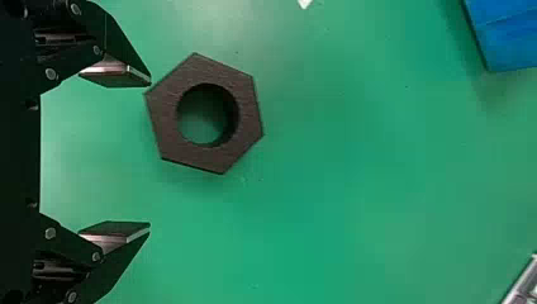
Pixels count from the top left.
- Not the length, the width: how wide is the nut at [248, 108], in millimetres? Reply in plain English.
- The width across the nut at [248, 108] works out to 87 millimetres.
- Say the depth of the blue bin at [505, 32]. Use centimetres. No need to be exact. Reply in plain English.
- The blue bin at [505, 32] has a depth from the camera of 34 centimetres.
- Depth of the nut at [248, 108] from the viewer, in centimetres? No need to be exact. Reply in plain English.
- The nut at [248, 108] appears at a camera distance of 23 centimetres.
